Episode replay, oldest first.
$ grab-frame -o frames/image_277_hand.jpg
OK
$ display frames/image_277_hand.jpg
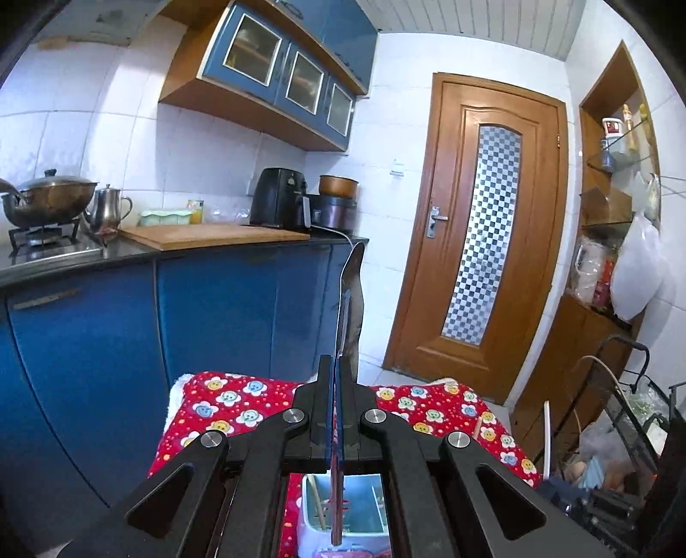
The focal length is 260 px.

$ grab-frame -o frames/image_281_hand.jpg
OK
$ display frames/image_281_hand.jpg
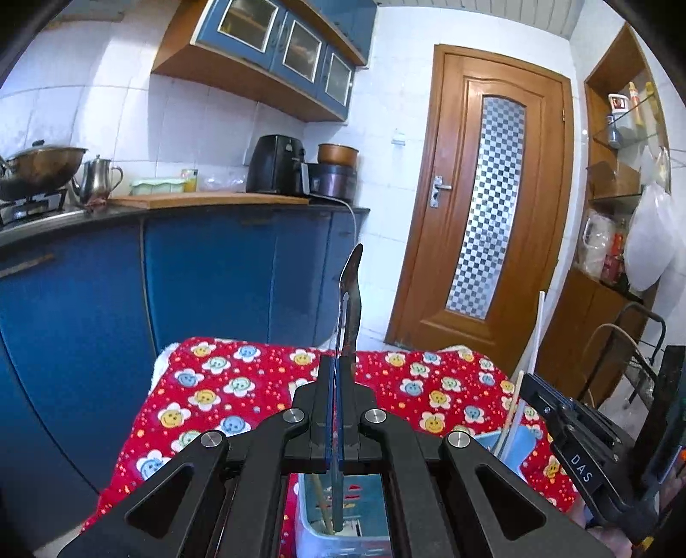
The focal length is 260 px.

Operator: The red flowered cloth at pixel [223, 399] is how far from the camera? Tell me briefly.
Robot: 0.29 m, roughly.
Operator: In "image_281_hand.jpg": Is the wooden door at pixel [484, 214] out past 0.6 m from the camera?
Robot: Yes.
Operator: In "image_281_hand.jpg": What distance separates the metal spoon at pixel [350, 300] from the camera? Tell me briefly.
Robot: Looks like 0.13 m.
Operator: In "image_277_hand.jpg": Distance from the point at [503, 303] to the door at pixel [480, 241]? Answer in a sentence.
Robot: They're about 0.37 m apart.
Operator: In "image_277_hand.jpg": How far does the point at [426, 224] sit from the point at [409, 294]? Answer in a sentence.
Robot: I'd say 0.43 m.
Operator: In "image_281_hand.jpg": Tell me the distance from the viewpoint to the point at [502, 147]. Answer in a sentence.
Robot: It's roughly 1.06 m from the lens.
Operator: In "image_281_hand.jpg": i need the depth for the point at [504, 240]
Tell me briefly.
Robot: Maybe 1.20 m.
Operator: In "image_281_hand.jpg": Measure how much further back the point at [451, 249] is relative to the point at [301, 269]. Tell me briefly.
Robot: Looks like 0.26 m.
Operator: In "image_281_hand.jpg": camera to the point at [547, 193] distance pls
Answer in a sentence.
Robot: It's roughly 1.00 m from the lens.
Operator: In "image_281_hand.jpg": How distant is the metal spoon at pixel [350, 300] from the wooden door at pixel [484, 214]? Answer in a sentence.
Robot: I get 1.40 m.
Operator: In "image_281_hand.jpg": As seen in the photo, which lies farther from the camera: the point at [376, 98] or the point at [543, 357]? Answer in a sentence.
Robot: I'd go with the point at [376, 98].
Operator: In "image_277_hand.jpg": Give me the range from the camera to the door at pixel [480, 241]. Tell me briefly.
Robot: Estimated at 1.29 m.
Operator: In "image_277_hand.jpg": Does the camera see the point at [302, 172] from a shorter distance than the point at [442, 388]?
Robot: No.
